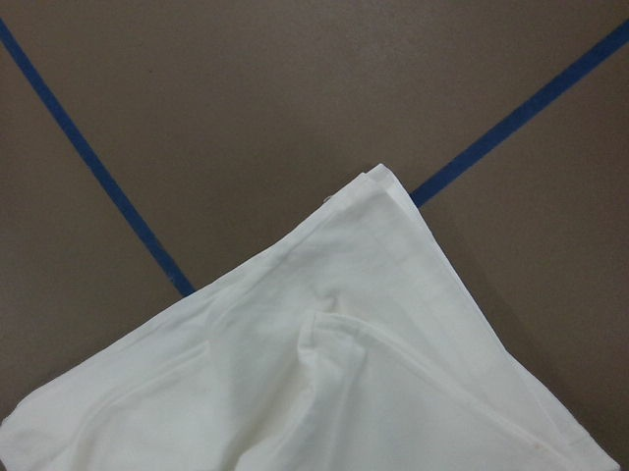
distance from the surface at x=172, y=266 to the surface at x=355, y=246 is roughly 0.12 m
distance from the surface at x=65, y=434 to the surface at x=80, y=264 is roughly 0.11 m
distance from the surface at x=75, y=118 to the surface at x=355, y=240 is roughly 0.22 m
